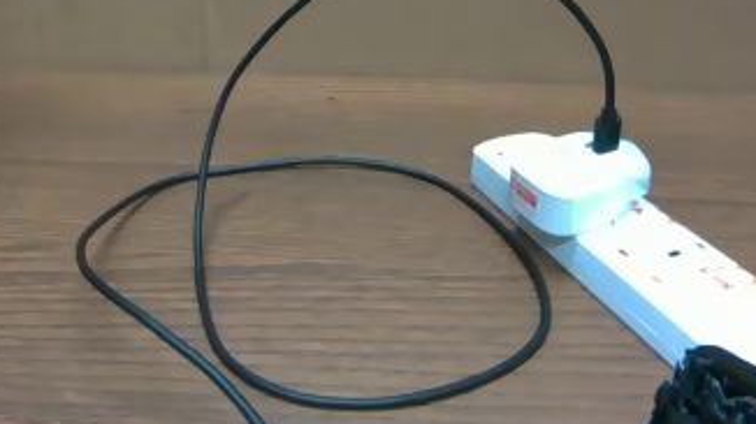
> Need depth of the white power strip near column 682, row 295 from the camera. I need it in metres. No need to be exact.
0.34 meters
> need to line the fingers up with the white power strip near column 682, row 295, which way, left or right?
right
